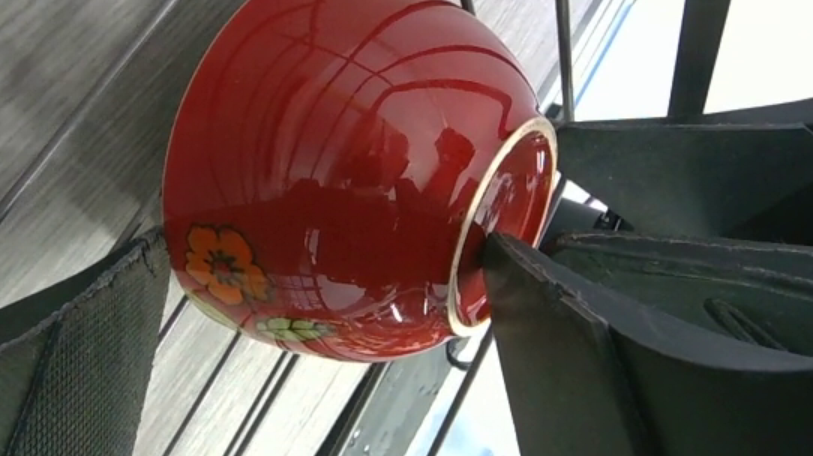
Measure the gap from the fingertips to the red bowl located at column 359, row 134. In centimetres, please.
My estimate: 4.1 cm.
